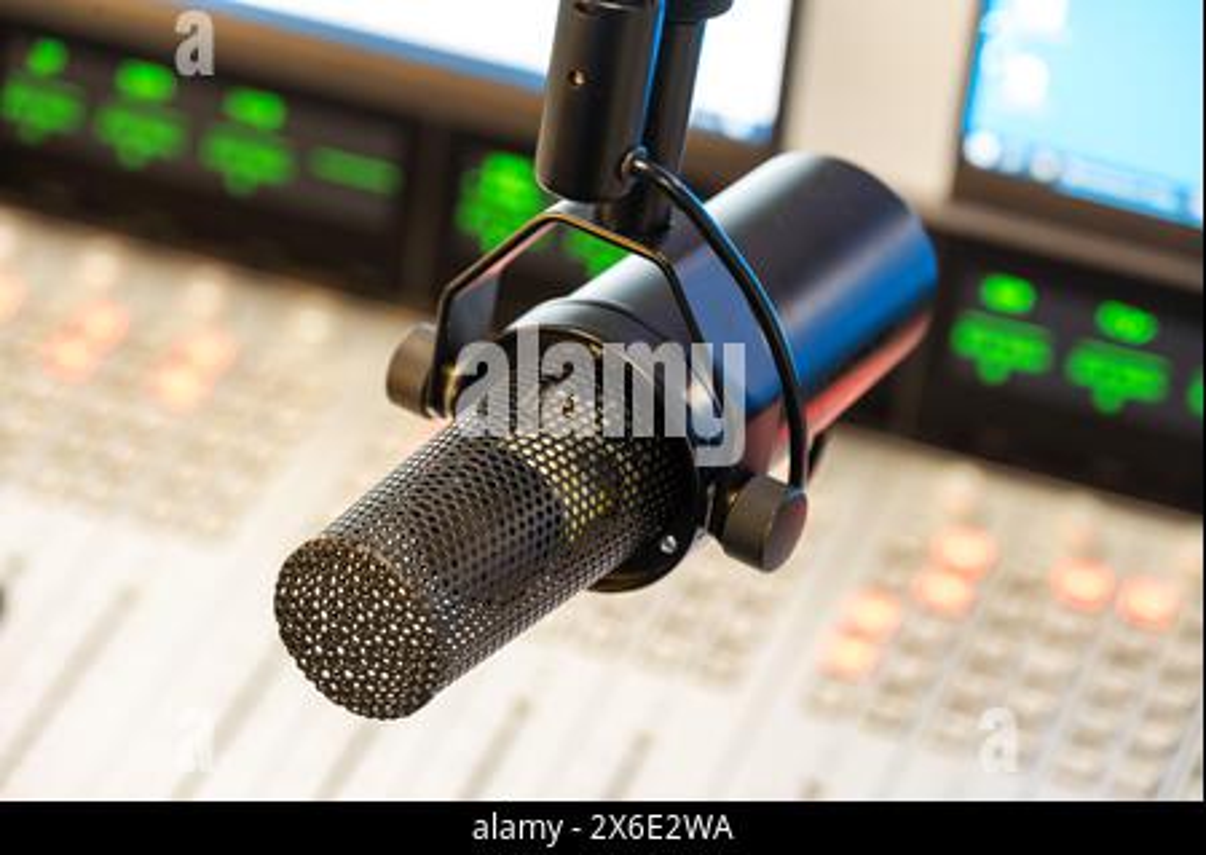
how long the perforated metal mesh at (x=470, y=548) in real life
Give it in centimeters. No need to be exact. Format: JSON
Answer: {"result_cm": 9}
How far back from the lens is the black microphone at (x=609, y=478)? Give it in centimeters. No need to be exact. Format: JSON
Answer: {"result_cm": 79}
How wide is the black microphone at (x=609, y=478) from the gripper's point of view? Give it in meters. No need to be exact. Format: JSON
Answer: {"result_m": 0.07}
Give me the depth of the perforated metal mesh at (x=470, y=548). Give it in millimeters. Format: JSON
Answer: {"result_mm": 763}
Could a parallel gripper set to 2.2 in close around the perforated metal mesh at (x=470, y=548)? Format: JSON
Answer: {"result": true}
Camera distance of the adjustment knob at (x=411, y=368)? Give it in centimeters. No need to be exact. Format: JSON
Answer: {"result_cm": 83}
